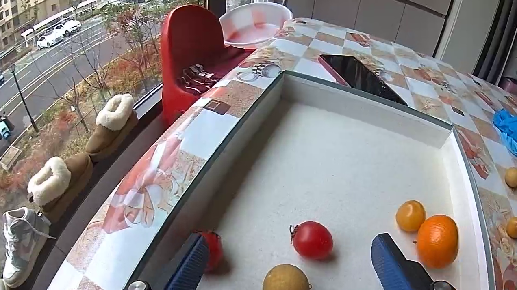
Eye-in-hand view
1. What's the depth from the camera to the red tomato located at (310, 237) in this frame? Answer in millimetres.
From where the picture was taken, the red tomato located at (310, 237) is about 139 millimetres away.
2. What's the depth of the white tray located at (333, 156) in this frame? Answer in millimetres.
From where the picture was taken, the white tray located at (333, 156) is about 224 millimetres away.
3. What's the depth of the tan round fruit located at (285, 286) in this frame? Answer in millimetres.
From where the picture was taken, the tan round fruit located at (285, 286) is about 112 millimetres away.
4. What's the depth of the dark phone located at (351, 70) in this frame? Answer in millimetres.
From where the picture was taken, the dark phone located at (351, 70) is about 358 millimetres away.
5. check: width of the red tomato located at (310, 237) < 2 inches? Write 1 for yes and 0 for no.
1
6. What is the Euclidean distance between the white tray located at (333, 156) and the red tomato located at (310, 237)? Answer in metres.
The Euclidean distance from the white tray located at (333, 156) to the red tomato located at (310, 237) measures 0.102 metres.
